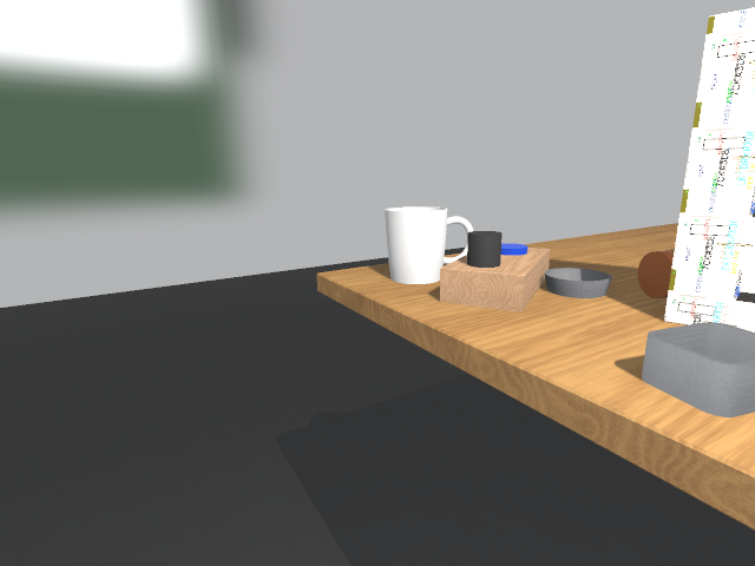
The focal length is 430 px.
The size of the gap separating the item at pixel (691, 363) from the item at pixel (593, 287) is 17.1 centimeters.
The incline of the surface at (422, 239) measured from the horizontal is 87°.
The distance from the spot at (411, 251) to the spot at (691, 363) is 34.1 centimeters.
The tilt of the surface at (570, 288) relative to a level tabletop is 78°.
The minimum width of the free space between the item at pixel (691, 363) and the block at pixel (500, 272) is 15.0 centimeters.
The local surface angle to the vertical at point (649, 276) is 0°.
